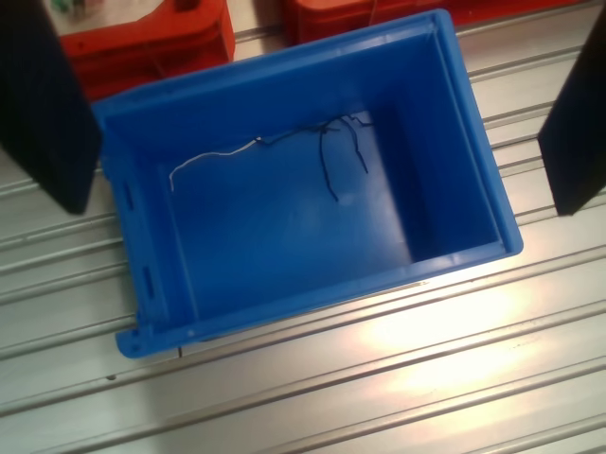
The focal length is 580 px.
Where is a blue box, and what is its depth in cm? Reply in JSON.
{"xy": [304, 180], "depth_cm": 44.9}
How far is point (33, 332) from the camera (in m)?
0.431
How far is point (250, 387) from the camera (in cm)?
42.7
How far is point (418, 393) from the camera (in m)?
0.427
